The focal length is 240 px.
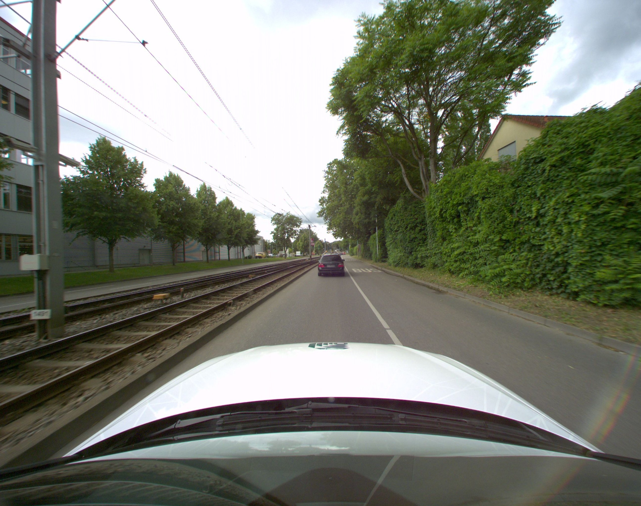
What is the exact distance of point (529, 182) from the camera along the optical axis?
241 inches

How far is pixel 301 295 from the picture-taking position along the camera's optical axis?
8.63 metres

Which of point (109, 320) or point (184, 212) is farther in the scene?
point (184, 212)

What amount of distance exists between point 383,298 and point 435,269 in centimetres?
746

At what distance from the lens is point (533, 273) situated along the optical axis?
6541 mm

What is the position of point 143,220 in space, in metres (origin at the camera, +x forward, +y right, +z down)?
(23.23, -17.54, -3.01)

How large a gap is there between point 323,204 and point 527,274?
40.8 meters

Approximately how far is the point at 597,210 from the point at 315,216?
39823 millimetres

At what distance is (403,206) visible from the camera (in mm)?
16989

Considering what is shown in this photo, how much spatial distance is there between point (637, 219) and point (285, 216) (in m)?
74.5

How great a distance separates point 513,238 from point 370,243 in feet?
88.6

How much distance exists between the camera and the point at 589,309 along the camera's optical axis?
15.8 ft

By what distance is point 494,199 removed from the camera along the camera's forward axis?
7.46 m

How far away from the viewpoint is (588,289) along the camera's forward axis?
5051mm

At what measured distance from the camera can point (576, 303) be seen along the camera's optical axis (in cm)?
533

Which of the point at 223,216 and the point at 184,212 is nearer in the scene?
the point at 184,212

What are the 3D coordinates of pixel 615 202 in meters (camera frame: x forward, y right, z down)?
(4.61, 5.58, -0.93)

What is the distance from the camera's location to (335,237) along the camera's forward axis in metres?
45.1

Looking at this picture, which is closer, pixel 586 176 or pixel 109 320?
pixel 586 176

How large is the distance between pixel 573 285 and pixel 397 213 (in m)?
13.2

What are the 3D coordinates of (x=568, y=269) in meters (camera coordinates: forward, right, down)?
(5.46, 5.54, 0.41)

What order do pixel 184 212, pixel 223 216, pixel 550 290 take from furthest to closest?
pixel 223 216 → pixel 184 212 → pixel 550 290

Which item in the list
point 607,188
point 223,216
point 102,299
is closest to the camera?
point 607,188
